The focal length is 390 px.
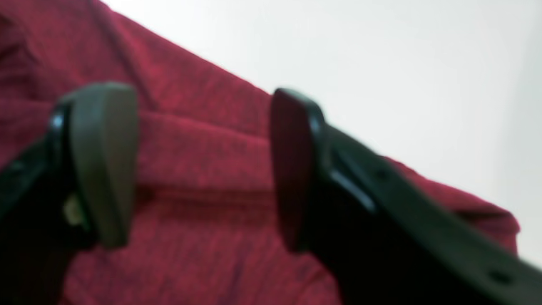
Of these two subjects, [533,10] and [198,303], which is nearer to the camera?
[198,303]

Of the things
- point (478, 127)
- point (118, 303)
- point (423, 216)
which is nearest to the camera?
point (423, 216)

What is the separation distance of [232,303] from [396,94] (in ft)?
0.430

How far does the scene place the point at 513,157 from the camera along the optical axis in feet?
0.727

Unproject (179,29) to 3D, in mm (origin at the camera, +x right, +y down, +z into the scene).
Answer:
(-46, -62, 190)

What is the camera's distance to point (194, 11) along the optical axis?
0.636ft

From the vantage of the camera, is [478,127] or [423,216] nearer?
[423,216]

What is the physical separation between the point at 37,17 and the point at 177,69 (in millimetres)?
72

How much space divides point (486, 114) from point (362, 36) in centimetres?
7.5

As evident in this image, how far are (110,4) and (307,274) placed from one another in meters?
0.157

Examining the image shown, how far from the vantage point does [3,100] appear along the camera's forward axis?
0.465 feet

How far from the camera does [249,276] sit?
0.166 m

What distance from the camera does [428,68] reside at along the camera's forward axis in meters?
0.221

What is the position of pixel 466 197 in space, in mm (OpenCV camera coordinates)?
(84, 19, 189)

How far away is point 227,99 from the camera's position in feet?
0.587

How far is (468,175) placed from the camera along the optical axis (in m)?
0.212

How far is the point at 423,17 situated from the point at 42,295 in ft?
0.738

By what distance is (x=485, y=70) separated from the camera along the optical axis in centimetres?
23.0

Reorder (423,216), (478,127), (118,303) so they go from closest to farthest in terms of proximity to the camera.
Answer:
1. (423,216)
2. (118,303)
3. (478,127)

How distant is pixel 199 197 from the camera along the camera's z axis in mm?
165

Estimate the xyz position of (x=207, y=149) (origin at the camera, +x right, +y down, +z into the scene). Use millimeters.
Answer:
(-27, -1, 163)

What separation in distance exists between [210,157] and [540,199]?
16.9 cm
